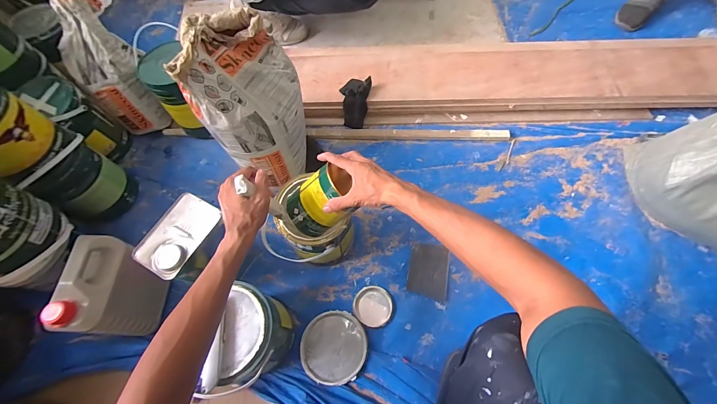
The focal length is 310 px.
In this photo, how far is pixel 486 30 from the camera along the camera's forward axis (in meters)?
1.117

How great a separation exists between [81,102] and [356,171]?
767 millimetres

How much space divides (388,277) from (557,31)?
3.487ft

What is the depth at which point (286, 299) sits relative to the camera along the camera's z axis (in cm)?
75.1

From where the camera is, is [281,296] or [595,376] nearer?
[595,376]

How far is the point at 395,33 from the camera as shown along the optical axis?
1.105 meters

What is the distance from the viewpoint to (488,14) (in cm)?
114.9

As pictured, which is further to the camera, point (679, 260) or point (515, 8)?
point (515, 8)

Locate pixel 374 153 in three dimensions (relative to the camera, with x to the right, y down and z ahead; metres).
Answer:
(0.049, -0.145, 0.914)

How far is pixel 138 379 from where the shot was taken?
0.343m

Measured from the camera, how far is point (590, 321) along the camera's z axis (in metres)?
0.258

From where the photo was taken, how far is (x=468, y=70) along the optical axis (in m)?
0.938

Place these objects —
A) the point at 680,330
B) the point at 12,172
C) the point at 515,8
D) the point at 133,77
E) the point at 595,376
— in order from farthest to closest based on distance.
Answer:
the point at 515,8 → the point at 133,77 → the point at 680,330 → the point at 12,172 → the point at 595,376

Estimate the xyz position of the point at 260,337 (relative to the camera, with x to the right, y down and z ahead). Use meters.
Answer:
(-0.169, 0.234, 0.536)

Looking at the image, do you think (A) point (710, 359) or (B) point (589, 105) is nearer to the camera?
(A) point (710, 359)

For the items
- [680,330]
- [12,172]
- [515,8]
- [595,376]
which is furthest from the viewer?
[515,8]

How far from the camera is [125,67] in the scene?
80.0 cm

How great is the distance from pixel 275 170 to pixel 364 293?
1.252 ft

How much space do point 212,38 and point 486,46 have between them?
81.2cm

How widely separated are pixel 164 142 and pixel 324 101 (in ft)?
1.664

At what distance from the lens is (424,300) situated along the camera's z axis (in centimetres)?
74.1

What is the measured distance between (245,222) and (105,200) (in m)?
0.560

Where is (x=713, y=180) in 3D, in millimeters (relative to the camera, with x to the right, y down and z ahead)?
(733, -45, 637)
